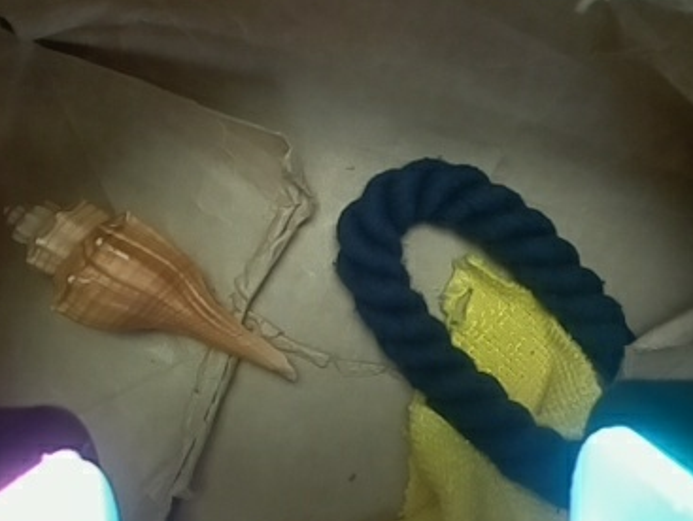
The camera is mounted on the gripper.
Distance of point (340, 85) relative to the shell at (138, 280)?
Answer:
~8.0 centimetres
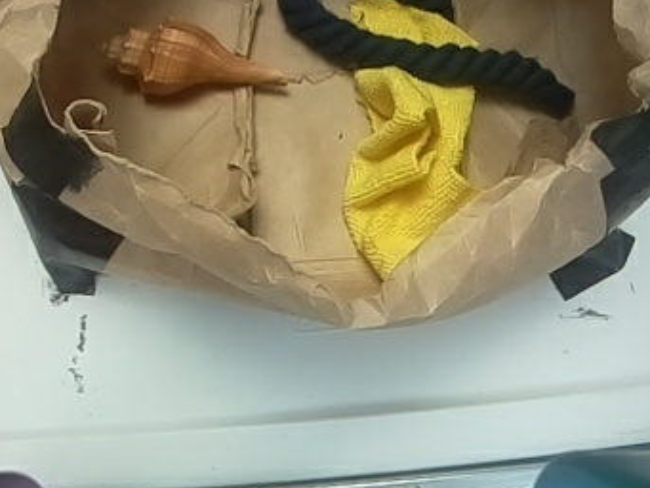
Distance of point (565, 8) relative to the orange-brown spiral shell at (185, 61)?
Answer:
~18.8 centimetres
